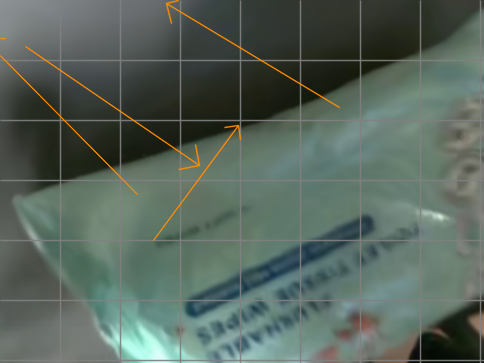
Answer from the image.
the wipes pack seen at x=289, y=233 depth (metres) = 0.108
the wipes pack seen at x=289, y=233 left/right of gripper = right
